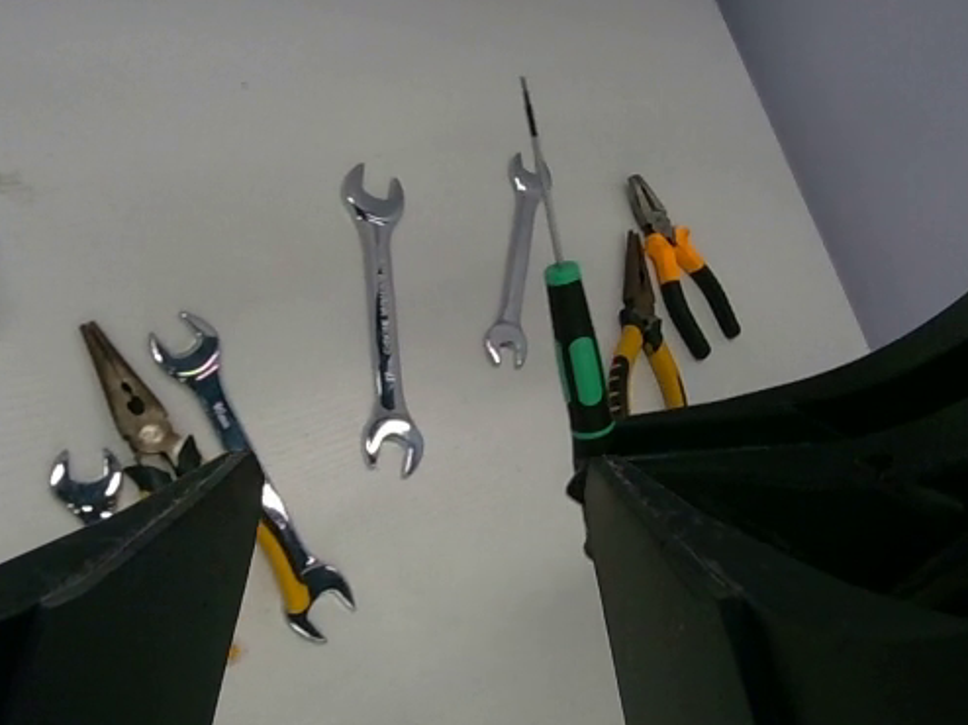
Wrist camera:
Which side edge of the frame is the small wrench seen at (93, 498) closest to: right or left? left
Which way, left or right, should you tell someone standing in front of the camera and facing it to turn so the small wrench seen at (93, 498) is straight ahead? right
